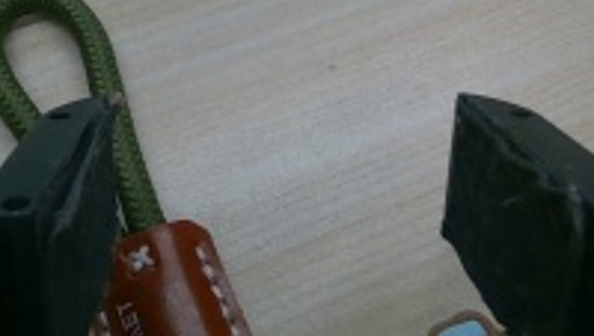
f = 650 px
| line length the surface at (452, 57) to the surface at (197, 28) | 61 mm |
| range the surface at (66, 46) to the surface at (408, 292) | 90 mm |
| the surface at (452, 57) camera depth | 155 mm |
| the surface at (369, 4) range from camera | 156 mm |
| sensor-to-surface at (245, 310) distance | 127 mm |
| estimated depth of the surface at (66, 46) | 139 mm |
